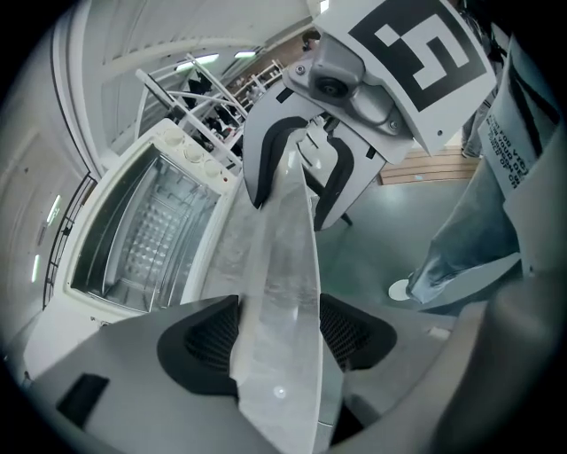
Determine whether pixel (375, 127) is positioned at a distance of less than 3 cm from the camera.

No

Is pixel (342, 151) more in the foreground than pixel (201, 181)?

Yes

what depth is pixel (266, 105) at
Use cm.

7.1 cm

